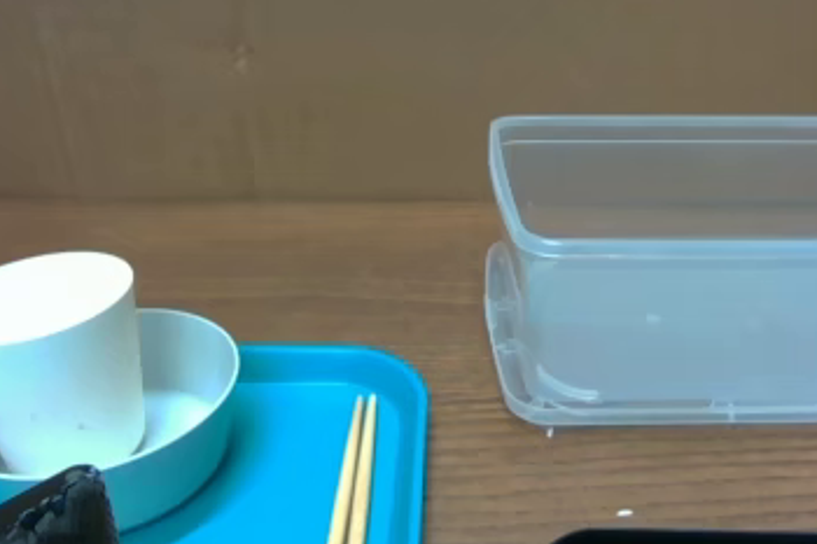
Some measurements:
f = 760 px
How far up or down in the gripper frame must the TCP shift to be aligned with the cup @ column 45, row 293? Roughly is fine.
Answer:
down 9cm
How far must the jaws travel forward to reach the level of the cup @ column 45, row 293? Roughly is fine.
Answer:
approximately 22cm
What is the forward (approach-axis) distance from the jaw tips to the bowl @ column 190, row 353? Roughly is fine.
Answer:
approximately 25cm
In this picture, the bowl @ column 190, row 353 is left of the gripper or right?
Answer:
left
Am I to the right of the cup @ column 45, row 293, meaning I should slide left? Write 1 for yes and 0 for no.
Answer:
1
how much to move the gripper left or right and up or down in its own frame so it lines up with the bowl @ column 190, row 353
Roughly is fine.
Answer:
left 14cm, down 14cm
